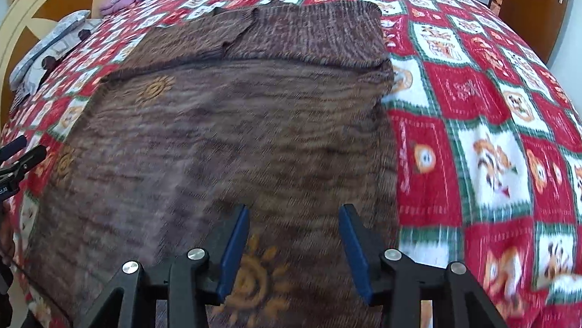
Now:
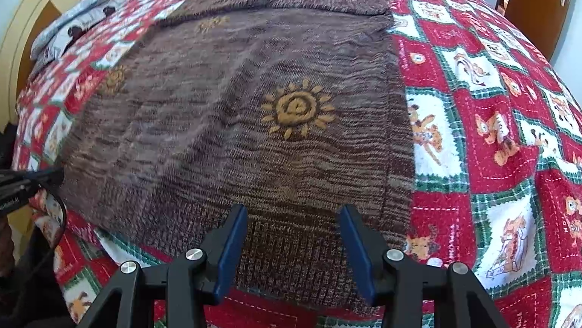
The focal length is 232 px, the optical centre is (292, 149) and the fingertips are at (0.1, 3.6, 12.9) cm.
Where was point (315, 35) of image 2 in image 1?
[276, 127]
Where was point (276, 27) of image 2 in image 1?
[226, 106]
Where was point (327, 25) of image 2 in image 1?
[296, 98]
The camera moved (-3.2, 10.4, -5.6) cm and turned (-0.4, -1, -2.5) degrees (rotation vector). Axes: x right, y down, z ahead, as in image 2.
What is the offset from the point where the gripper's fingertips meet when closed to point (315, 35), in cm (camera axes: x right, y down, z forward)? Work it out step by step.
Same point in image 1: (276, 127)
Lens distortion: too large to triangulate
Depth by eye ≈ 22.6 cm
Right of the camera ≈ 2.5 cm
Down from the camera ≈ -12.1 cm
From the fingertips = (right, down, depth) − fingertips = (2.5, -12.1, 22.6) − (0.1, 3.6, 12.9) = (2.4, -15.7, 9.7) cm
If I closed now, would that point be between the fingertips? no
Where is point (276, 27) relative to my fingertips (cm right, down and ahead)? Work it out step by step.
Same point in image 1: (226, 106)
Lens distortion: too large to triangulate
Depth by eye ≈ 24.5 cm
Right of the camera ≈ -1.8 cm
Down from the camera ≈ -14.3 cm
From the fingertips = (right, down, depth) − fingertips = (-1.8, -14.3, 24.5) − (0.1, 3.6, 12.9) = (-1.9, -17.9, 11.6) cm
If I closed now, would that point be between the fingertips? no
